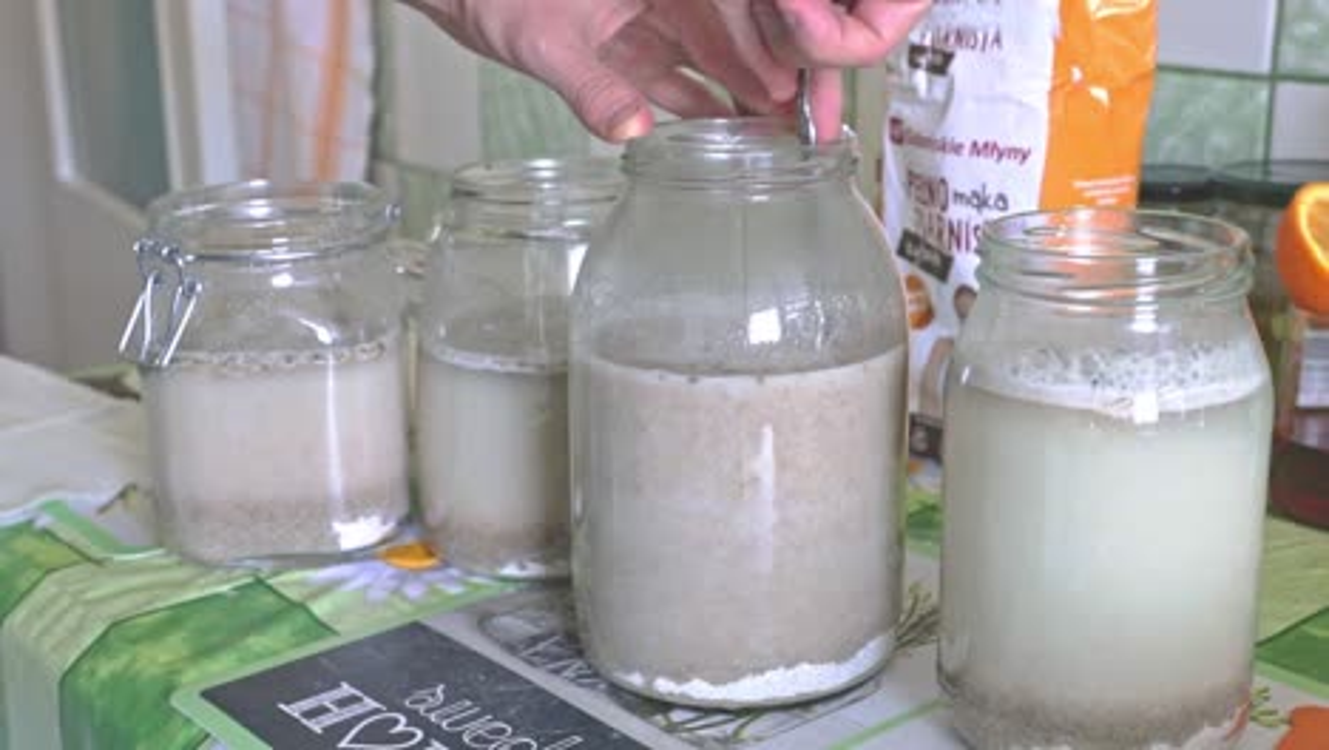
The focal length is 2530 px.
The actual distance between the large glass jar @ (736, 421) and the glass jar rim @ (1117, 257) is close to 133 mm.
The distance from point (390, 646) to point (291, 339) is 139 mm.
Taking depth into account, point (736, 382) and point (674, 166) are 79 mm apart.
